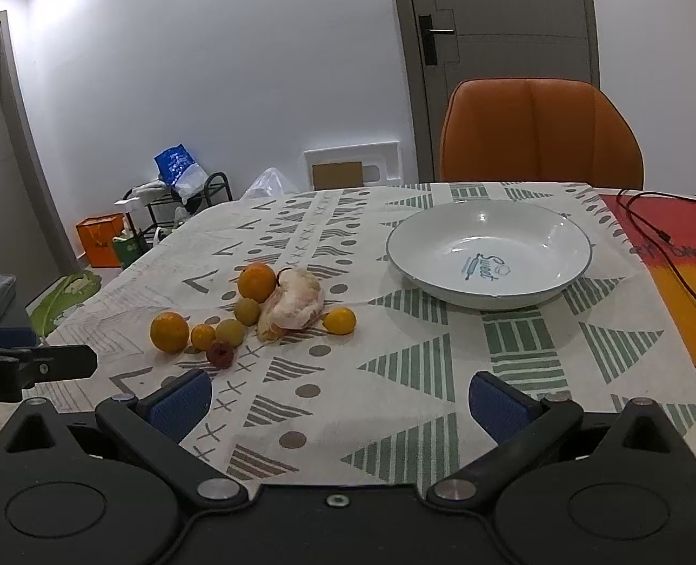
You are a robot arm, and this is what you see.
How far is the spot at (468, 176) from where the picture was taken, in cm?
The spot at (468, 176) sits about 77.3 centimetres away.
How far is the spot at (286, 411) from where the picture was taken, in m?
It's 0.282 metres away.
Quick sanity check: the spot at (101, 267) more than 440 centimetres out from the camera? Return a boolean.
false
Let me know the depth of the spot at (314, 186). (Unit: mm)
About 1929 millimetres.
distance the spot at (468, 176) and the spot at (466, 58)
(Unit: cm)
About 108.6 centimetres apart.
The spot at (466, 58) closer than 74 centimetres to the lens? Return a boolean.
false
